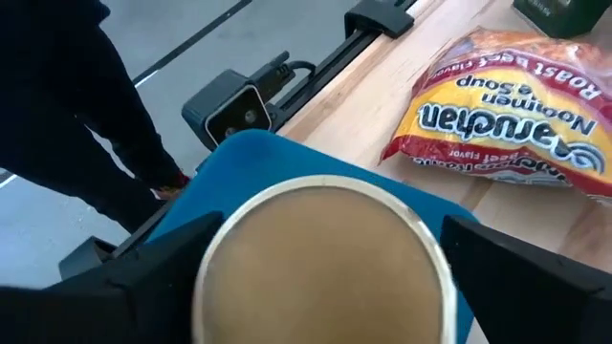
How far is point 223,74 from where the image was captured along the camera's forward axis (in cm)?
20.0

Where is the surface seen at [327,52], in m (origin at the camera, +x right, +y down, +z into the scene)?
(0.102, -0.573, 1.468)

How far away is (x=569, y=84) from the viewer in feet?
0.514

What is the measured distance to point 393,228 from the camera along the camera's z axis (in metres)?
0.072

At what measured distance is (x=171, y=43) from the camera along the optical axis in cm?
171.2

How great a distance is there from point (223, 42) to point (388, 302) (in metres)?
1.796

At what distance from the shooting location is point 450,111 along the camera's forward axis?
16.6cm

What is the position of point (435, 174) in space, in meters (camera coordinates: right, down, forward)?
(0.083, 0.001, 0.198)

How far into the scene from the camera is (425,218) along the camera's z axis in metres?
0.122

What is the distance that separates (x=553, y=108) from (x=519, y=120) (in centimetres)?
2.2

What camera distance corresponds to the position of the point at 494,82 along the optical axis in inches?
6.38

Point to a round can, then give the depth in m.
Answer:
(320,258), 0.073 m

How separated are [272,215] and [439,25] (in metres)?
0.265

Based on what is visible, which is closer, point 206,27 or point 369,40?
point 369,40

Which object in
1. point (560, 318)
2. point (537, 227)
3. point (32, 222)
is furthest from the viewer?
point (32, 222)

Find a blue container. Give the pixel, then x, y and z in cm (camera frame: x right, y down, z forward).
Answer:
[256,159], at (-2.4, -0.7, 14.9)

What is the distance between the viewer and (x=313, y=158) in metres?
0.145

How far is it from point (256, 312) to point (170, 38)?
1988mm

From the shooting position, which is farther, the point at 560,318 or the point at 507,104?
the point at 507,104
